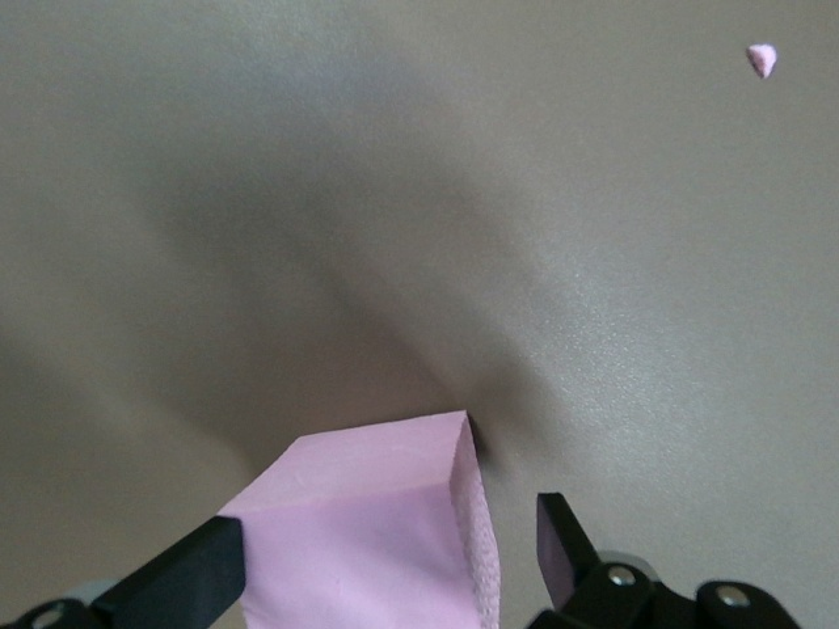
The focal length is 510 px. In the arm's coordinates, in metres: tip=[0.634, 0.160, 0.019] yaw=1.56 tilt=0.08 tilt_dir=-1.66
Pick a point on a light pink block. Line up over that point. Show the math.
Light pink block: at (369, 527)
Spot straight below the gripper: (389, 501)
Error right in the image ~ 0.000 m
Error up in the image ~ 0.012 m (measured parallel to the ground, though from here the point appears below the landing spot)
Image right, in the arm's axes = (cos(yaw), sin(yaw)) = (cos(1.56), sin(1.56)) = (0.011, 1.000)
Image up, in the arm's axes = (-sin(yaw), cos(yaw)) = (-1.000, 0.011)
Move = error right * image right + error up * image up = 0.000 * (0.011, 1.000) + 0.012 * (-1.000, 0.011) = (-0.012, 0.000) m
Target = tip + move = (0.634, 0.160) + (-0.012, 0.000) = (0.622, 0.160) m
Distance to move = sqrt((-0.012)**2 + 0.000**2) = 0.012 m
Lined up to begin with (within 0.02 m)? 0.012 < 0.02, so yes
